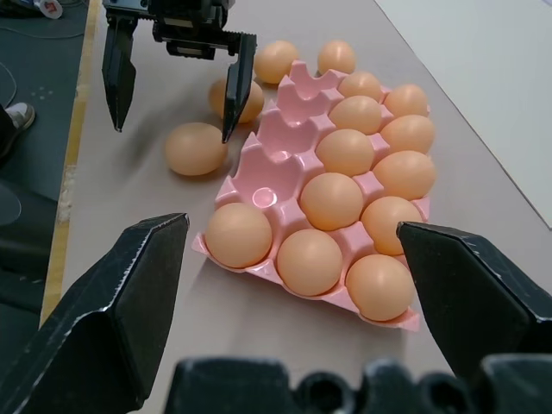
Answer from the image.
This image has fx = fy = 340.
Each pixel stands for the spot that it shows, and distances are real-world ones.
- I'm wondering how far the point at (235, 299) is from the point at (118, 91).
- about 157 millimetres
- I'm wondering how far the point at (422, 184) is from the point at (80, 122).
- about 276 millimetres
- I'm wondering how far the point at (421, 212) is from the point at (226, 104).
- about 156 millimetres
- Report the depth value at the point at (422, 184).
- about 245 millimetres
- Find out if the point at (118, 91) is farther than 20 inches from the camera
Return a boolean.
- false
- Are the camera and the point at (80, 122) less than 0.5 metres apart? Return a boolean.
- true
